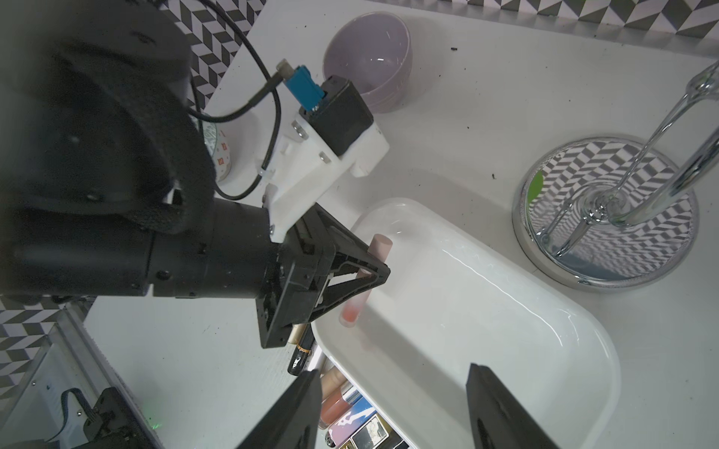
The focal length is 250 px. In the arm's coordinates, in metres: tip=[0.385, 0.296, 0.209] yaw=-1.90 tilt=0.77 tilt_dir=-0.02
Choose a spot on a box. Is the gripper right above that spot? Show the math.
Box: pixel (486, 311)
Spot straight below the gripper: (433, 332)
Error right in the image ≈ 0.055 m
Error up in the image ≈ 0.022 m
Image right, in the arm's axes = (cos(yaw), sin(yaw)) = (cos(-1.90), sin(-1.90)) = (-0.323, -0.946)
Image up, in the arm's axes = (-sin(yaw), cos(yaw)) = (0.946, -0.323)
Move = error right · image right + error up · image up = 0.055 · (-0.323, -0.946) + 0.022 · (0.946, -0.323) = (0.003, -0.059) m
Target = tip + move = (0.385, 0.296) + (0.003, -0.059) = (0.388, 0.237) m
Distance to move = √(0.003² + (-0.059)²) = 0.059 m
Lined up (within 0.02 m)? 0.059 ≥ 0.02, so no
